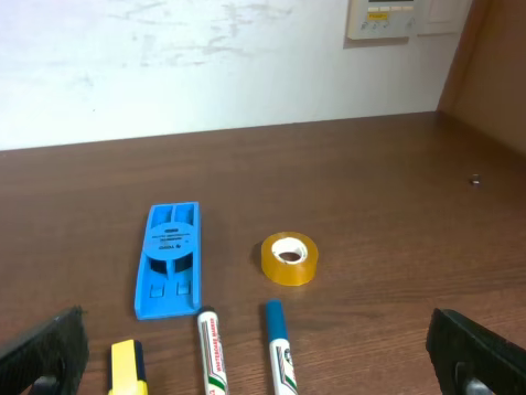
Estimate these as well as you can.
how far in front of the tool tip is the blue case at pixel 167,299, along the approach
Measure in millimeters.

Roughly 168 mm ahead of the tips.

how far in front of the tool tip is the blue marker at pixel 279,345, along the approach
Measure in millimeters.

Roughly 120 mm ahead of the tips.

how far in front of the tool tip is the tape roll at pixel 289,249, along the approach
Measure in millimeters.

Roughly 231 mm ahead of the tips.

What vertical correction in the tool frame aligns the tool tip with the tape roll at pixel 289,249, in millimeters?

You'd move 127 mm down.

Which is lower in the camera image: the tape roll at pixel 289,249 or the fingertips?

The fingertips are lower in the camera image.

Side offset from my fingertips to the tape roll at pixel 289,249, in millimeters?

27 mm right.

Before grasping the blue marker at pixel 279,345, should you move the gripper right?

yes

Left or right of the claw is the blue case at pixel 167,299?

Going by the photo, left.

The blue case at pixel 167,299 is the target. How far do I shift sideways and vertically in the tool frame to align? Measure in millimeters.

The gripper should go 81 mm left and 136 mm down.

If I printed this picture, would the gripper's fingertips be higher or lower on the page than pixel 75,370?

The gripper's fingertips are higher in the picture.

